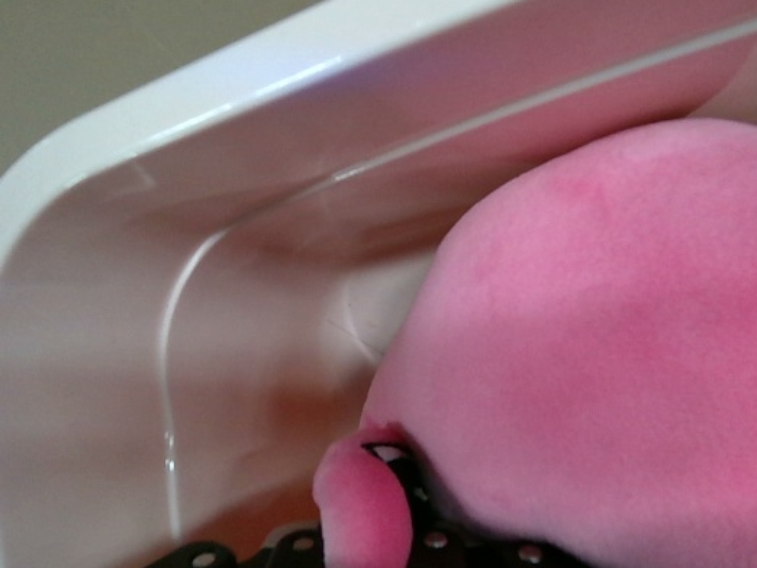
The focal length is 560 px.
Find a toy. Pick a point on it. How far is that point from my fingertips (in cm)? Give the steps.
Where the fingertips would meet: at (384, 497), depth ~ 16.4 cm
Toy: at (650, 364), depth ~ 10.8 cm
Ahead = object depth - fingertip depth = 10.8 - 16.4 = -5.6 cm
Right of the fingertips ~ 5.5 cm
Down from the fingertips ~ -4.6 cm
Straight-line distance = sqrt(ahead**2 + right**2 + down**2) = sqrt((-5.6)**2 + 5.5**2 + (-4.6)**2) = 9.1 cm
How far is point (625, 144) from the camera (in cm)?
12.4
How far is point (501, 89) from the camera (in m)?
0.099
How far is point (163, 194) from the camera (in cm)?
11.5
